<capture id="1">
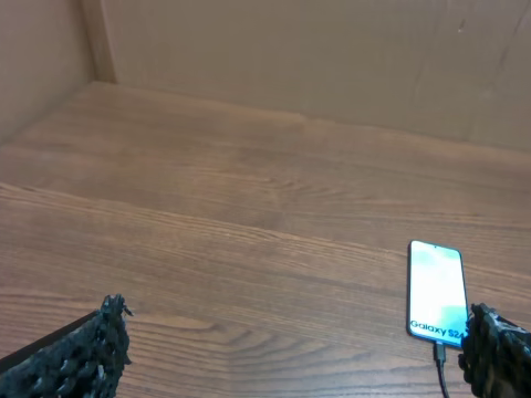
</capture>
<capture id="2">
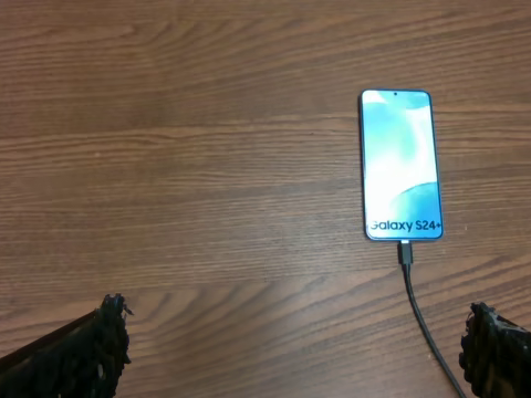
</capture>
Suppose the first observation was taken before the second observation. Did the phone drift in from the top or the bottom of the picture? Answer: the bottom
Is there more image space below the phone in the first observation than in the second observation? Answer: no
